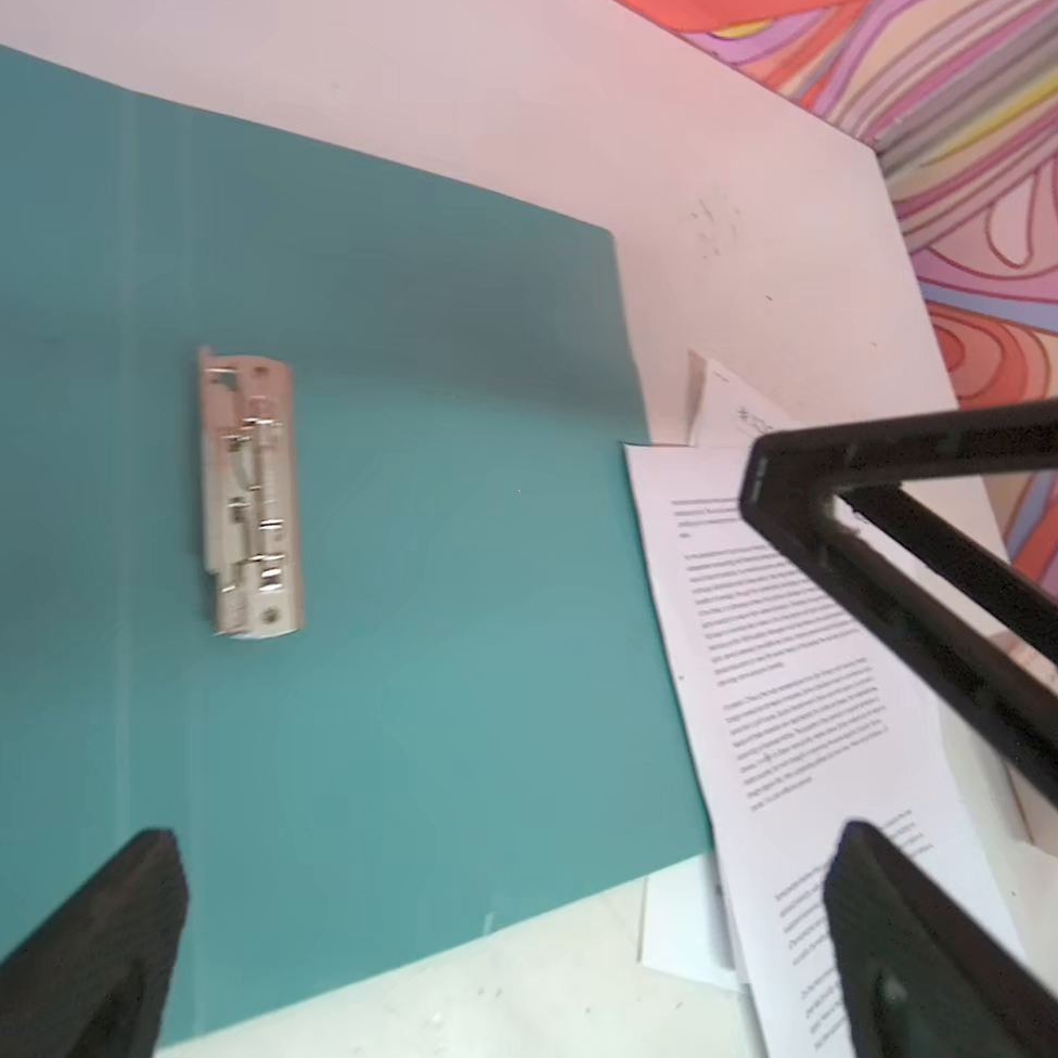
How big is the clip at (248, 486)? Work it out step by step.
Real span ~ 9.9 cm
Opposite edges: (242, 356), (256, 638)
Span in the image = sqrt((256 - 242)**2 + (638 - 356)**2) = 282 px
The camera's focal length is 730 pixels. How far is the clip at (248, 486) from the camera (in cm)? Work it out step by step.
Depth = focal length * real span / span in the image = 730 * 9.9 / 282 = 25.6 cm
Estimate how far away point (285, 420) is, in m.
0.280
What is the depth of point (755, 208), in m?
0.549
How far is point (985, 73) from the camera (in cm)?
68.3
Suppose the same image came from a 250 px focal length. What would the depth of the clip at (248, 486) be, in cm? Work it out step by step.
Depth = focal length * real span / span in the image = 250 * 9.9 / 282 = 8.8 cm
